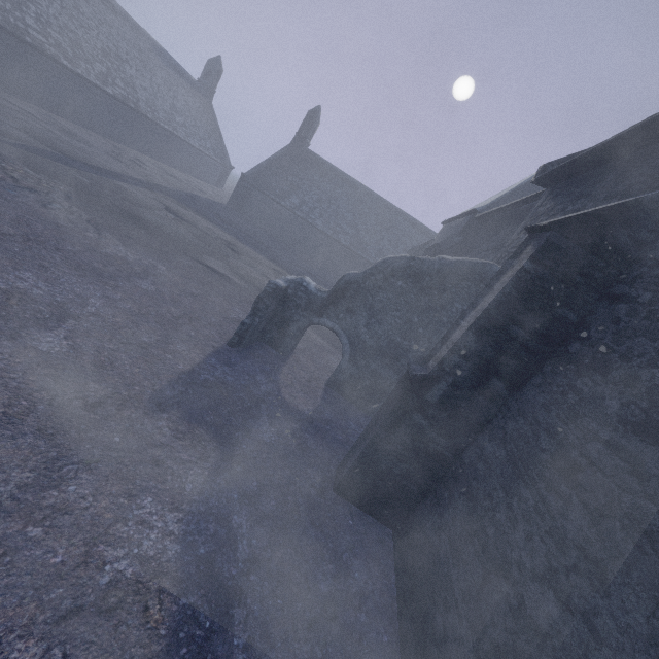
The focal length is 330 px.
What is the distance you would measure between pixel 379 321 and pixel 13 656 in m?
7.06

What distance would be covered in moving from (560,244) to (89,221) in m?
10.8

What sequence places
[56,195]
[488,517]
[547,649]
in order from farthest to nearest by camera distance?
[56,195] → [488,517] → [547,649]

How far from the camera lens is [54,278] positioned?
588 cm

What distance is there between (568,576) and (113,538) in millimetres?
3812

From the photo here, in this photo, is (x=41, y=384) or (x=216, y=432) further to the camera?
(x=216, y=432)

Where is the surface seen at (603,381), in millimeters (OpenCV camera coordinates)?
(2708, 513, 3252)

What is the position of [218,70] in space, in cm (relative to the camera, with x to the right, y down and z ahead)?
(-1332, -3117, 3966)

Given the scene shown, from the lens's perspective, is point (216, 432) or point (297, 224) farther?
point (297, 224)

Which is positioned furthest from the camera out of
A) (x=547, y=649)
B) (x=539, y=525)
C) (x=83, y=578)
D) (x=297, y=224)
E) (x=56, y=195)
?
(x=297, y=224)

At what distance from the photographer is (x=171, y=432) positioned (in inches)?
173

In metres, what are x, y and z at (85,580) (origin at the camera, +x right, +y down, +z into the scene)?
(-1.95, 2.01, 2.64)

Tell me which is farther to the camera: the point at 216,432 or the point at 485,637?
the point at 216,432

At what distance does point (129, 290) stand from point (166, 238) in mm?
5434

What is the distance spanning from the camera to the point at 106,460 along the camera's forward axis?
11.7ft

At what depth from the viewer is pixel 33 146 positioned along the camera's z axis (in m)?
12.2

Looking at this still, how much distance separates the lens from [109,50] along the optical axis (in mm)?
24609

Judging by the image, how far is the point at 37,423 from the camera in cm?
349

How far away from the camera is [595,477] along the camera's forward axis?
2.77 meters

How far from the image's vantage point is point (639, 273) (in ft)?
12.0

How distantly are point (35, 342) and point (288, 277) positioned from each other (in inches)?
204

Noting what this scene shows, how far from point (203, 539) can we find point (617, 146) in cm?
811

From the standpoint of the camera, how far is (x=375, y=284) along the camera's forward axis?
784cm
